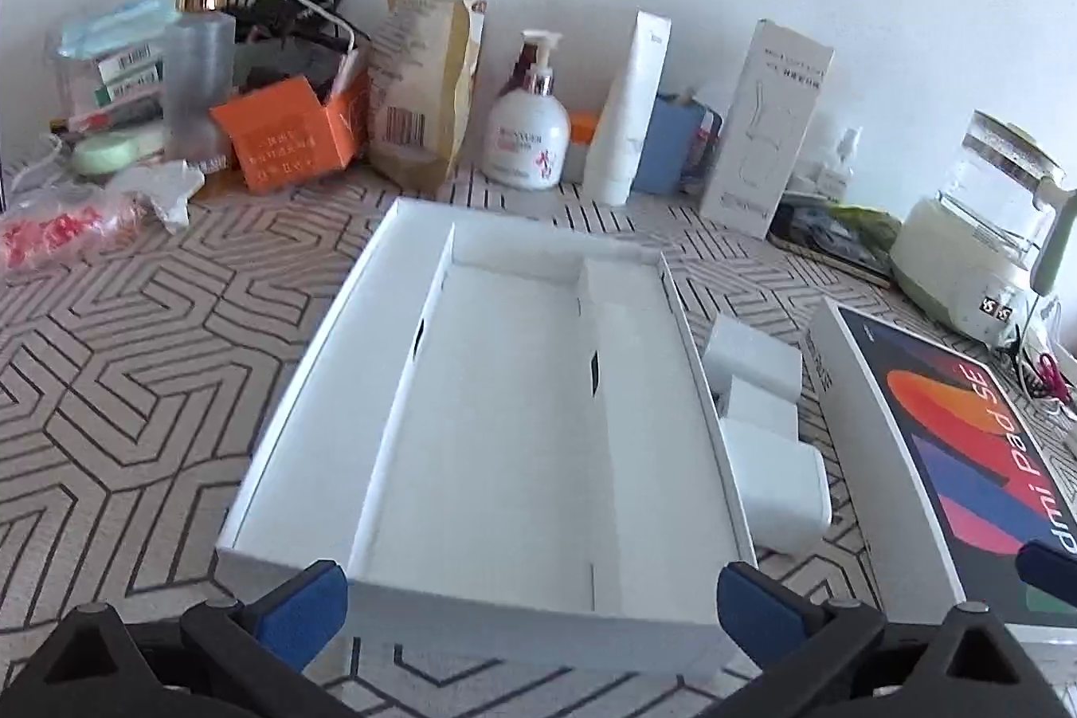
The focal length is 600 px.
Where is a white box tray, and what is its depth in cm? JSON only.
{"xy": [520, 430], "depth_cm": 26.8}
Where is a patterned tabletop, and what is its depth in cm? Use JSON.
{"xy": [82, 414], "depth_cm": 22.0}
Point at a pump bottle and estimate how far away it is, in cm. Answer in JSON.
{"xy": [528, 135], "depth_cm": 46.9}
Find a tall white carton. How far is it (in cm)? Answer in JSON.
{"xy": [763, 127], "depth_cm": 47.7}
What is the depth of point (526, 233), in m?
0.357
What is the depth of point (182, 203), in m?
0.350
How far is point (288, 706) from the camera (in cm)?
6.4
